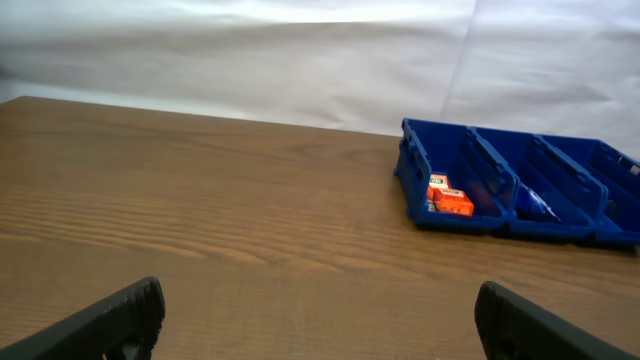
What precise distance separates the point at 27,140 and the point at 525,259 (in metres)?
0.684

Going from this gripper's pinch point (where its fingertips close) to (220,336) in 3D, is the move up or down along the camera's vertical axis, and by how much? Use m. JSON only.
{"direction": "down", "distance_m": 0.086}

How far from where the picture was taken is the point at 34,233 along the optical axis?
0.322 m

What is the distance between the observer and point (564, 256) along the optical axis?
1.214 ft

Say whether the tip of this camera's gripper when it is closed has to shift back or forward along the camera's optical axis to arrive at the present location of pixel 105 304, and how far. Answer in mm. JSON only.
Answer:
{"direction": "back", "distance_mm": 18}

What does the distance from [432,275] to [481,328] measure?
0.843 feet

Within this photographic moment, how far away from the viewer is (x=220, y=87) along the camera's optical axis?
23.27 inches

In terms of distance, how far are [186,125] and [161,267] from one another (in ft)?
1.092

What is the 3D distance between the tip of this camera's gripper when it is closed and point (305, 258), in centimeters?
23.9

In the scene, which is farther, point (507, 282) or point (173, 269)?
point (507, 282)

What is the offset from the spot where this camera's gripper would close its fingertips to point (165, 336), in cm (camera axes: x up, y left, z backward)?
(-8.4, 11.4, -15.1)

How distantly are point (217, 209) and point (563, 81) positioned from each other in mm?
605

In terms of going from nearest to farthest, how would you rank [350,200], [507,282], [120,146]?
[507,282] → [350,200] → [120,146]

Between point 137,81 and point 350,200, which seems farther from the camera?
point 137,81

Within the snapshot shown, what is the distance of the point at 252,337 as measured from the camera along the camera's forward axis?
254 millimetres

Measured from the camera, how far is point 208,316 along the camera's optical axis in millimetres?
265

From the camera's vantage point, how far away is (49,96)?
2.033 ft

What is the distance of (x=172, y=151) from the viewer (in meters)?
0.490

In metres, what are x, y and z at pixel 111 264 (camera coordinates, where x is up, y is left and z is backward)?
(-0.078, 0.188, -0.300)

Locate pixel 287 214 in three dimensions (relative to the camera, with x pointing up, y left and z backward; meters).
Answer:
(-0.040, 0.030, -0.388)

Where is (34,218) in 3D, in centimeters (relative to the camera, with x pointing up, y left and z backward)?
(-4.0, 29.5, -34.0)

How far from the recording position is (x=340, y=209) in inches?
15.99

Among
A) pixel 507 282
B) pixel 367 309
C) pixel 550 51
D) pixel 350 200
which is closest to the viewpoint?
pixel 367 309

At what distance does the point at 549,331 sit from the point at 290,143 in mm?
499

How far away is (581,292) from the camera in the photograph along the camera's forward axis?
0.327 meters

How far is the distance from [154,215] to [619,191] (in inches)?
23.32

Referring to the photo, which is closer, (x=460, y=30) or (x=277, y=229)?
(x=277, y=229)
